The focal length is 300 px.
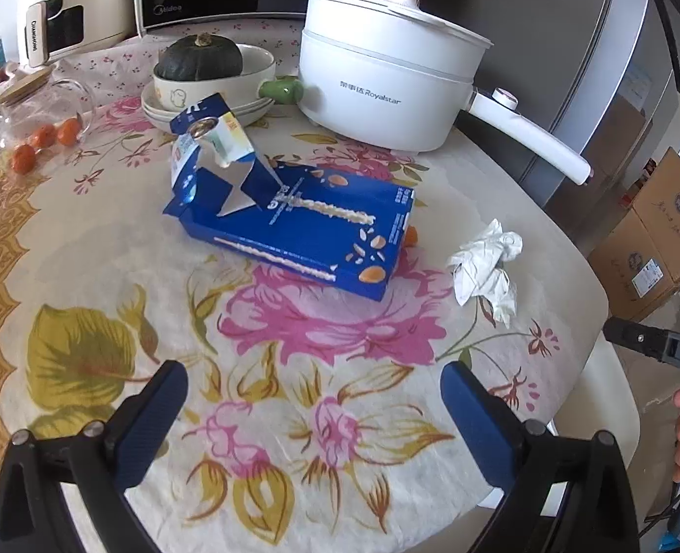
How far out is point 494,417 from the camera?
7.2 centimetres

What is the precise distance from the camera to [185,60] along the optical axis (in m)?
0.225

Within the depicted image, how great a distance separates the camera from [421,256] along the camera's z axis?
252mm

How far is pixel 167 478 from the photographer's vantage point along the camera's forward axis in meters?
0.120

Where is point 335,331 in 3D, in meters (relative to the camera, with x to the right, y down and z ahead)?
(-0.003, 0.036, 0.196)

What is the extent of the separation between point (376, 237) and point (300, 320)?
73 mm

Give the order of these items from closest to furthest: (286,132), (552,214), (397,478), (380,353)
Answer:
(397,478)
(380,353)
(286,132)
(552,214)

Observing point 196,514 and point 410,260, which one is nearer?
point 196,514

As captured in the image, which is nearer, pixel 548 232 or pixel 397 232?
pixel 397 232

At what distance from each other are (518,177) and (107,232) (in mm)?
640

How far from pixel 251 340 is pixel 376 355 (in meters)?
0.082

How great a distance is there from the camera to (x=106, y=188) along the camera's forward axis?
227 mm

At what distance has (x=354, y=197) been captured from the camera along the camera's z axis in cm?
21.2

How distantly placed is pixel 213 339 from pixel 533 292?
0.289 metres

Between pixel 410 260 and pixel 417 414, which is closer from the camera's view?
pixel 417 414

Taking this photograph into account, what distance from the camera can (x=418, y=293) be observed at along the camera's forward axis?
9.01 inches

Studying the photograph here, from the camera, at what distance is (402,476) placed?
14.9 cm

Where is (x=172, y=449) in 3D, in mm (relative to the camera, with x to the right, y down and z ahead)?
(-92, 99, 131)

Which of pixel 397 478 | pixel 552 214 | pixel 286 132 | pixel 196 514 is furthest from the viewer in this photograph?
pixel 552 214

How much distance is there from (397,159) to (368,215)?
175mm

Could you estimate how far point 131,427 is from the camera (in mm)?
60

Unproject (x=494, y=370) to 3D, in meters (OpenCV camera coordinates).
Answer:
(0.120, 0.070, 0.202)

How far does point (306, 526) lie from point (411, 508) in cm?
6.3
